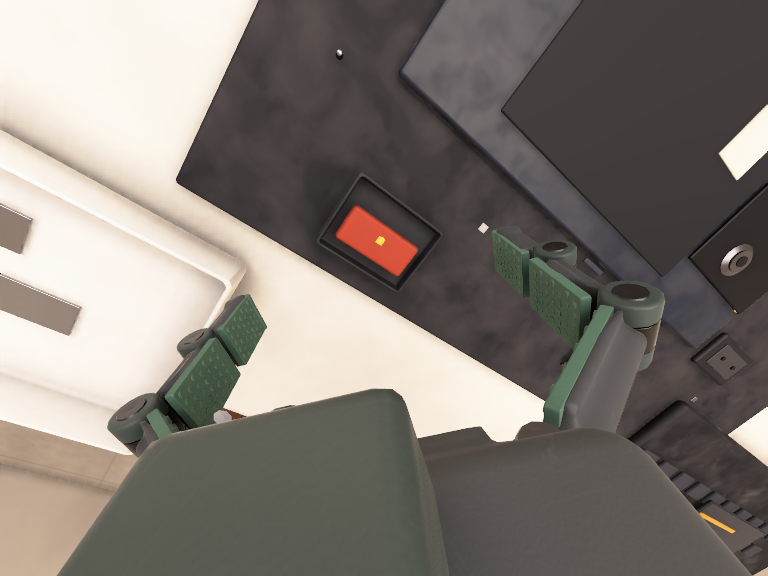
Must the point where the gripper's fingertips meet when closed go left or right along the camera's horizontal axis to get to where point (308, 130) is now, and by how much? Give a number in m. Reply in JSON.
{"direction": "left", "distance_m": 0.052}

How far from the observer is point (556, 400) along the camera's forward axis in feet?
0.22

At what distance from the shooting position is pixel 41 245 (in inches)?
9.58

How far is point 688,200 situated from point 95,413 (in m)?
0.62

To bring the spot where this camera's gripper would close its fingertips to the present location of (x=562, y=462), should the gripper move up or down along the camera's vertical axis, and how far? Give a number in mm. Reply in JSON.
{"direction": "down", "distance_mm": 27}

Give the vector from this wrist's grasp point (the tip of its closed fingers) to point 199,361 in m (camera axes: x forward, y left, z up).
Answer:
(-0.049, 0.069, -0.034)

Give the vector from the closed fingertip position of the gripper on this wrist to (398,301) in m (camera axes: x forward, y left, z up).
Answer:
(0.137, -0.022, -0.017)

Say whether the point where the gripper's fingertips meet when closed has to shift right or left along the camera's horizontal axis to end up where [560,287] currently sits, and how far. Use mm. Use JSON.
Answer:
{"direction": "right", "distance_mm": 69}

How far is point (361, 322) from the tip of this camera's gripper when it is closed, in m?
0.16

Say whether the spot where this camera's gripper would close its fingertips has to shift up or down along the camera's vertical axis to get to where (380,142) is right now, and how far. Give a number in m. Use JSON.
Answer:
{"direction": "up", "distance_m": 0.115}

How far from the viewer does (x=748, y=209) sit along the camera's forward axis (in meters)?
0.30

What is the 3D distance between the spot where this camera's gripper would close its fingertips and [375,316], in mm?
156

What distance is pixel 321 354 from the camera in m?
0.34

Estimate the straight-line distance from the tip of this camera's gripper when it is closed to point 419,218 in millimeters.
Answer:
107

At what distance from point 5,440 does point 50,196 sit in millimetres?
1720

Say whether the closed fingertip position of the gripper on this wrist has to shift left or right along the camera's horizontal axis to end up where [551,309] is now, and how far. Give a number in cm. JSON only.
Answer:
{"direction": "right", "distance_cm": 7.1}

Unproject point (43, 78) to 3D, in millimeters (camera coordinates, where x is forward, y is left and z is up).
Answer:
(212, 239, 147)

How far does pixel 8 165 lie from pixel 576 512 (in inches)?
12.38

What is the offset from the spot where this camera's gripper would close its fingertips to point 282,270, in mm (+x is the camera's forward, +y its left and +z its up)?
(118, 91, 13)

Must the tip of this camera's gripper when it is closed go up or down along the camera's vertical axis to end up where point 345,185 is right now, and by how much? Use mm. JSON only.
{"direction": "up", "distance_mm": 84}
